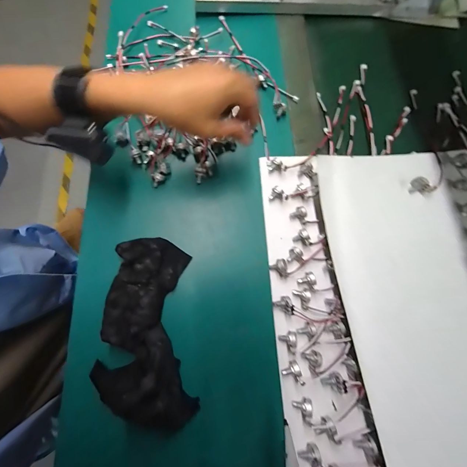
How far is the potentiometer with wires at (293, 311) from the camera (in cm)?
29.2
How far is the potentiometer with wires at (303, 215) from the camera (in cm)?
33.2
